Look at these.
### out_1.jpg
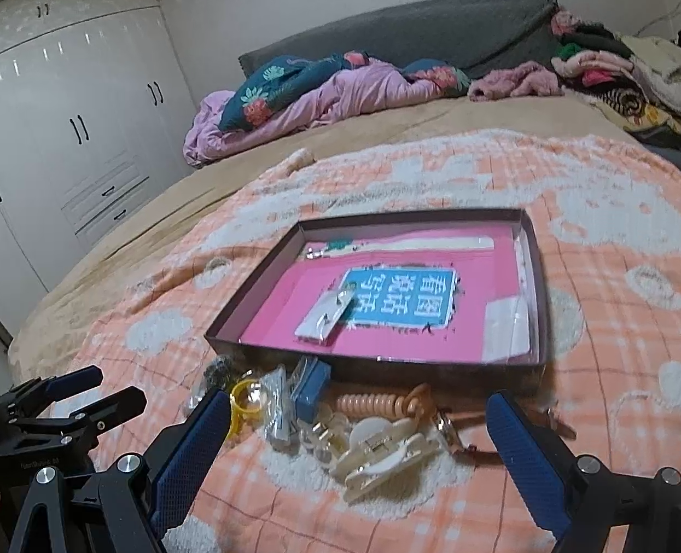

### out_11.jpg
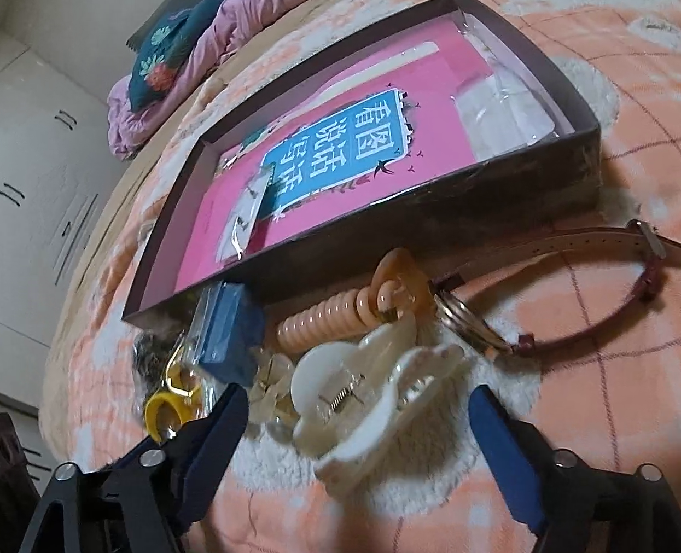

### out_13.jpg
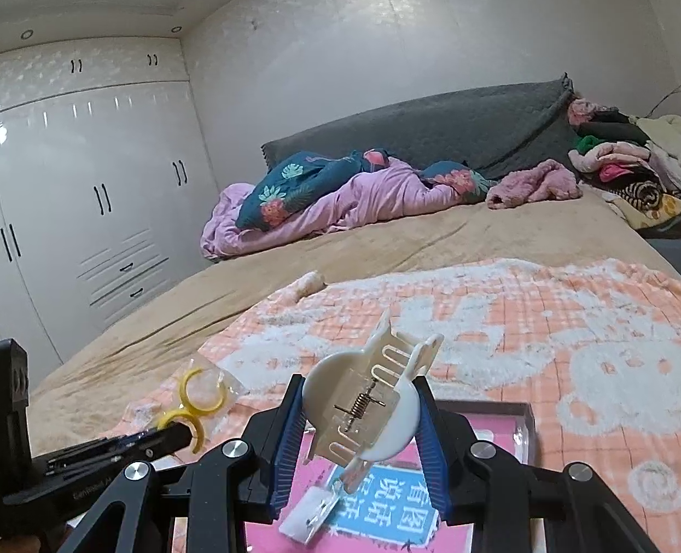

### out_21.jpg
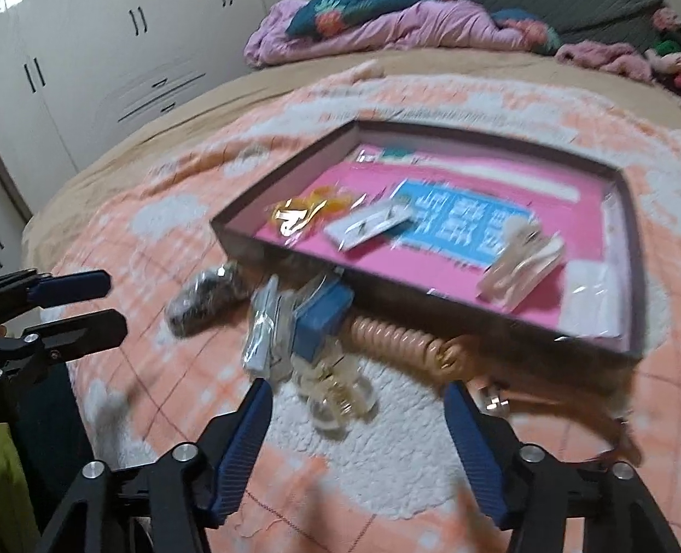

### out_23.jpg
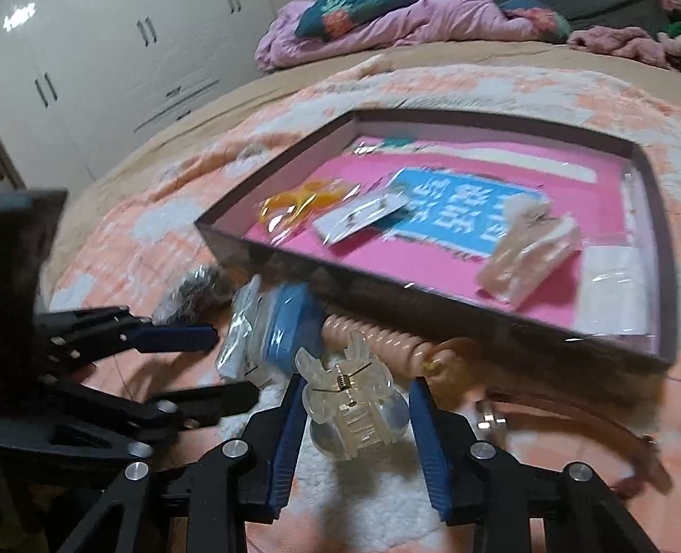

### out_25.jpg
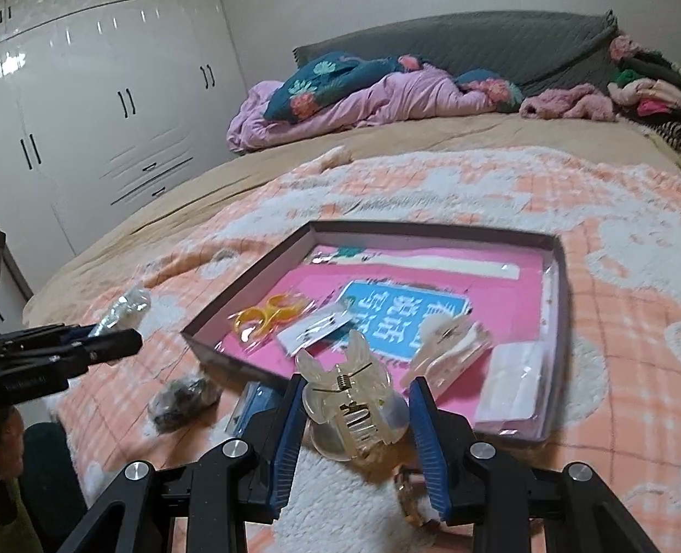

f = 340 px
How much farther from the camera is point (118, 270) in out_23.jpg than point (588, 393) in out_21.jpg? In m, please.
0.198 meters

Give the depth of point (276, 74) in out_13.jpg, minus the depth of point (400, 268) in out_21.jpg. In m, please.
2.054 meters

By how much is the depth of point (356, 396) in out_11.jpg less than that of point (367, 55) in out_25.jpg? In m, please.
1.768 meters

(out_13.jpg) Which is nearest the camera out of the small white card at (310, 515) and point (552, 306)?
The small white card at (310, 515)

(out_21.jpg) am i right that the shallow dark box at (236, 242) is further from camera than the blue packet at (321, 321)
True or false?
True

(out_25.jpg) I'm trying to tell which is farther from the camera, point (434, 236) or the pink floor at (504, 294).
Point (434, 236)

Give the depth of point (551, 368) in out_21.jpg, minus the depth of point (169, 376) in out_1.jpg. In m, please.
-0.197 meters

